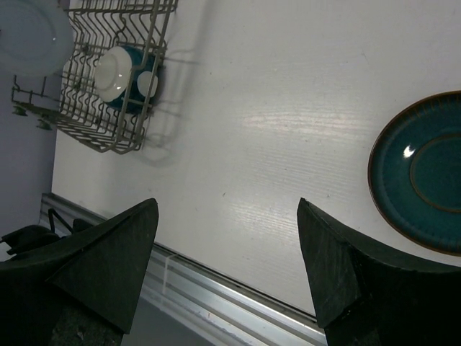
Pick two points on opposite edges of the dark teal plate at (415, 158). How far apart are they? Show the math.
Real size ≈ 12.6 cm
Edges: (414, 104), (414, 241)
Size in pixels = 241 − 104 = 137 px
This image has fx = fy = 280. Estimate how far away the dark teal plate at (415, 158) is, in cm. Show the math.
Distance = focal length × real size / size in pixels = 280 × 12.6 / 137 = 25.8 cm
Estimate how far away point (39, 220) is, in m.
0.75
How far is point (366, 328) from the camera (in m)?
0.07
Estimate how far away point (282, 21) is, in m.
0.35
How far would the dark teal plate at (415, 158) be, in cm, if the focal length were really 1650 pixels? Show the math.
Distance = focal length × real size / size in pixels = 1650 × 12.6 / 137 = 151.8 cm
